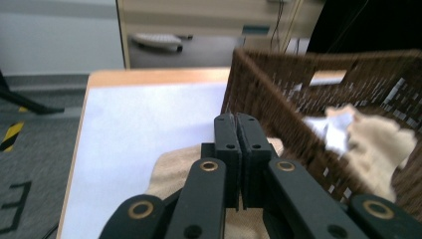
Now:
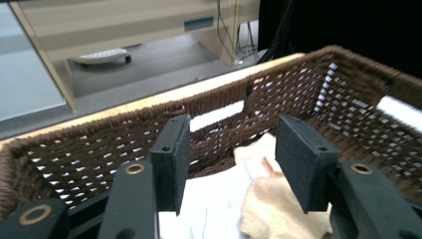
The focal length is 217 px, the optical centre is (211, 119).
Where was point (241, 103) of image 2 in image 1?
[344, 72]
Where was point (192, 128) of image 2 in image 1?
[312, 81]
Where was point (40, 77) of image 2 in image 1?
[113, 44]
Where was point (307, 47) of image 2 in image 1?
hidden
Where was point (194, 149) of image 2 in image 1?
[306, 97]
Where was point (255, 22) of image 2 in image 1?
[305, 39]
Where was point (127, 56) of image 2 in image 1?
[180, 46]
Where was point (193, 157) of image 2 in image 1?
[301, 104]
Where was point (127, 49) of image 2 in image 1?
[181, 39]
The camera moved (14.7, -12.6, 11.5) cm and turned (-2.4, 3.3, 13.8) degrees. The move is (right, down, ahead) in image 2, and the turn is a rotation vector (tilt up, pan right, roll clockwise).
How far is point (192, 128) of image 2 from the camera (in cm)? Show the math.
In image 1: (312, 81)
Lens distortion: small
With the camera's turn undone = (312, 81) rotated by (2.4, -3.3, -13.8) degrees = (285, 51)
Disparity in x = 285 - 192 = 93 px
Pixels from centre = 285 - 211 = 74 px
Depth = (focal length * move right - pixels from centre * move ahead) / disparity = (217 * 14.7 - 74 * 11.5) / 93 = (3189.9 - 851) / 93 = 2338.9 / 93 = 25.1 cm
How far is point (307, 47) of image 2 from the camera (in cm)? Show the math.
In image 1: hidden, so can't triangulate
Depth by eye ~ 139.6 cm
